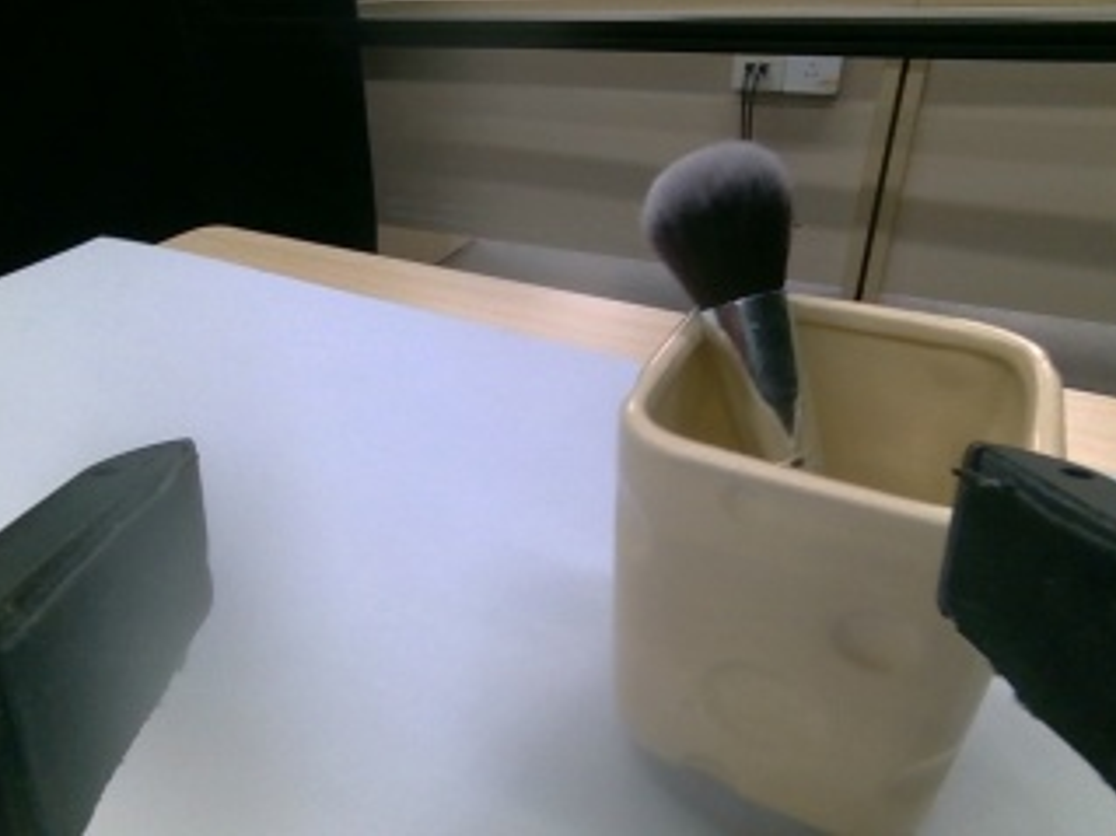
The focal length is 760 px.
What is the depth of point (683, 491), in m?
0.152
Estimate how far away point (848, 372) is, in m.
0.202
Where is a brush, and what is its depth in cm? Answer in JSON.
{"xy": [722, 215], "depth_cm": 17.6}
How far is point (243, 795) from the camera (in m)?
0.209
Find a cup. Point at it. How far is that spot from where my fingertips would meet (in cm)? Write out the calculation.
Where the fingertips would meet: pixel (562, 459), depth ≈ 11.2 cm
Cup: pixel (816, 575), depth ≈ 14.5 cm
Forward = object depth - fingertip depth = 14.5 - 11.2 = 3.3 cm
Right of the fingertips ≈ 5.1 cm
Down from the fingertips ≈ 2.4 cm
Distance = sqrt(forward^2 + right^2 + down^2) = sqrt(3.3^2 + 5.1^2 + 2.4^2) = 6.5 cm
